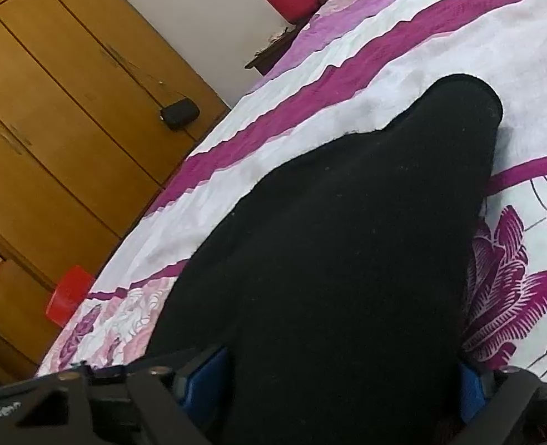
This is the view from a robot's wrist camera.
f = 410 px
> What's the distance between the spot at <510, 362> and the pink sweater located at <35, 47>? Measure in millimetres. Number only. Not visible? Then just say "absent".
absent
> Tell me the distance from the viewpoint to the spot at <269, 32>. Measure in millimetres. Number only.
2197
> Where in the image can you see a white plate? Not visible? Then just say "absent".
absent
> Figure out whether the spot at <524, 67> or the wooden wardrobe located at <18, 103> is nearer the camera. Not visible? Then just say "absent".
spot at <524, 67>
